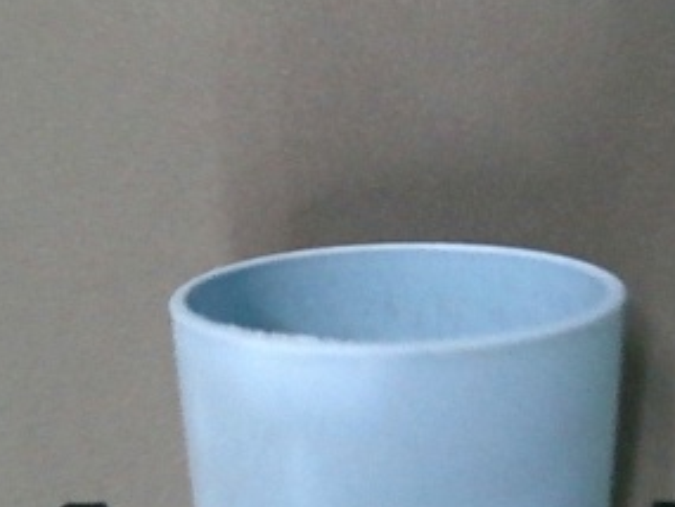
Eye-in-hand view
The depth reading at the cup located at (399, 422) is 0.142 meters.
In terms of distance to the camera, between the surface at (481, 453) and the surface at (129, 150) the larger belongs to the surface at (129, 150).
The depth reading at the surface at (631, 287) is 0.190 meters.
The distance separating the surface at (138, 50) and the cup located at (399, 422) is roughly 0.109 meters.
